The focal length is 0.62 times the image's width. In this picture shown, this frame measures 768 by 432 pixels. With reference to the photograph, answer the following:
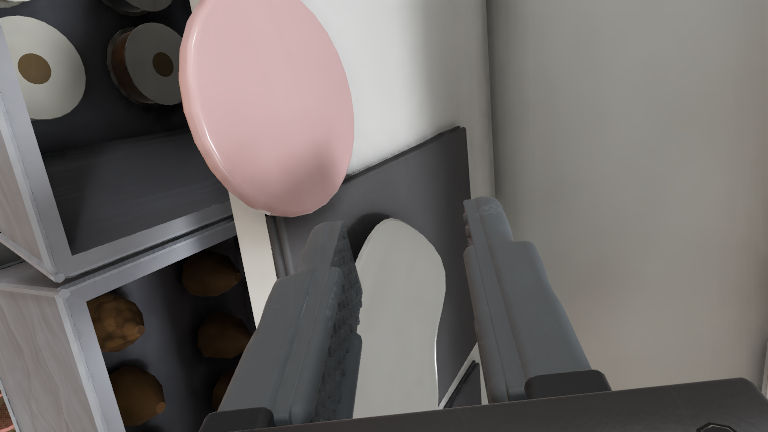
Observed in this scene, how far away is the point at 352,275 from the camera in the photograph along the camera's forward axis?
149 mm

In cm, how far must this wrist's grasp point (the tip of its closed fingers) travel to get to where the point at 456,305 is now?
24.9

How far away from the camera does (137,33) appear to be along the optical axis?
1.510ft

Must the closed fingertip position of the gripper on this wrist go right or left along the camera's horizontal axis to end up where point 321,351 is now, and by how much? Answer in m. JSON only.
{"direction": "left", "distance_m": 0.021}

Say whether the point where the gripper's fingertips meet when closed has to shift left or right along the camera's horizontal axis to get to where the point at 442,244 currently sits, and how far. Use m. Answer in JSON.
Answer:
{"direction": "right", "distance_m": 0.035}

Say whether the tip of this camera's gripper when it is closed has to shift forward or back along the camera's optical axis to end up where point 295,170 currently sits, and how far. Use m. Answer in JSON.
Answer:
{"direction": "forward", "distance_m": 0.045}

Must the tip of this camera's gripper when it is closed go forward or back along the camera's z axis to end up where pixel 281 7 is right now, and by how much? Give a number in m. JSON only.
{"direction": "forward", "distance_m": 0.044}

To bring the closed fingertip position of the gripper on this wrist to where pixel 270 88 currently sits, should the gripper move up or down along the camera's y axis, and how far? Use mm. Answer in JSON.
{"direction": "up", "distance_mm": 60}

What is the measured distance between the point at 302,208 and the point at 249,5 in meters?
0.080

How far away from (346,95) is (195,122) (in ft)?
0.294

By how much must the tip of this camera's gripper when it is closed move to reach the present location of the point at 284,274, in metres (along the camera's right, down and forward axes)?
(-0.052, 0.015, 0.058)

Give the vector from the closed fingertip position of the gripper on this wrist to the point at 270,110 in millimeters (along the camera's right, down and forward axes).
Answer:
(-53, -51, 35)

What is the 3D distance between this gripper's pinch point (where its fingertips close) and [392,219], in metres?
0.105

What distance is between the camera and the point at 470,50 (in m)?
0.421

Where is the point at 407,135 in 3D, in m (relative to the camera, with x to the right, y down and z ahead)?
(0.016, -0.054, 0.320)

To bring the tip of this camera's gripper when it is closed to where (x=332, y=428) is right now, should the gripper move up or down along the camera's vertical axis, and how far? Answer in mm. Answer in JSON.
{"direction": "down", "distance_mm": 19}

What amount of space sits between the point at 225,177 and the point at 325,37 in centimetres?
9.0

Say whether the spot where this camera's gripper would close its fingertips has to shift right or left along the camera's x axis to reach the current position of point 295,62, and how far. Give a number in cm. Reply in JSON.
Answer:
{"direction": "left", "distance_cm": 4.6}

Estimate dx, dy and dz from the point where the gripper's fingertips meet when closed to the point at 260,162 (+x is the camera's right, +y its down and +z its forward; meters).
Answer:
(-0.055, -0.030, 0.028)

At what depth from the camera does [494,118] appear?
482 mm
